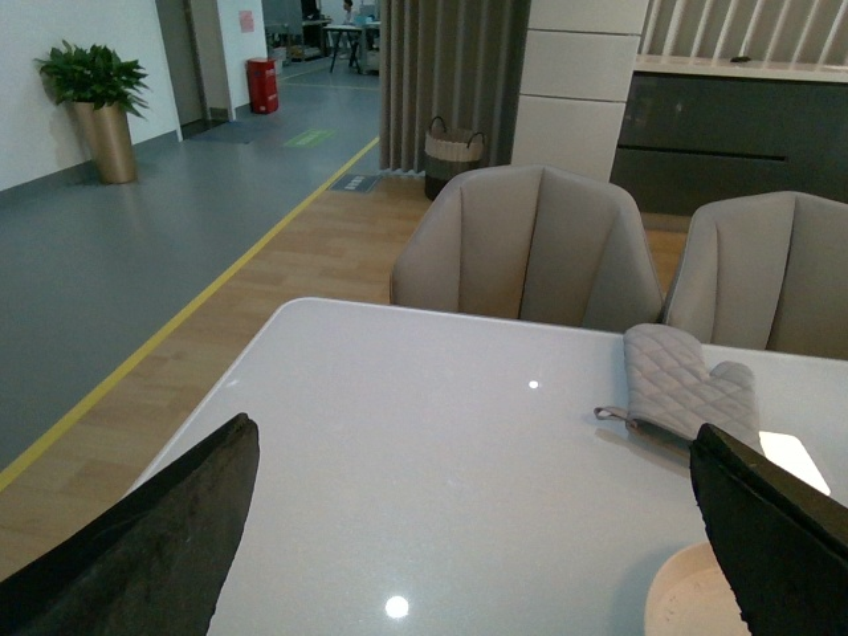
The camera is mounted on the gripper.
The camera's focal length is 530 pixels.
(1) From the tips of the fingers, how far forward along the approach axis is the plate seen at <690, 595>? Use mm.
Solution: 181mm
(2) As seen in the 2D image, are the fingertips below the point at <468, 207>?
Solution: yes
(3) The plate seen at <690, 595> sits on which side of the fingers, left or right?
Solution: right
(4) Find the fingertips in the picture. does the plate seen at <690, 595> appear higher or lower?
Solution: lower
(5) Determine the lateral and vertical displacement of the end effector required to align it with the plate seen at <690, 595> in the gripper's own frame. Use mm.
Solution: 210mm right and 335mm down
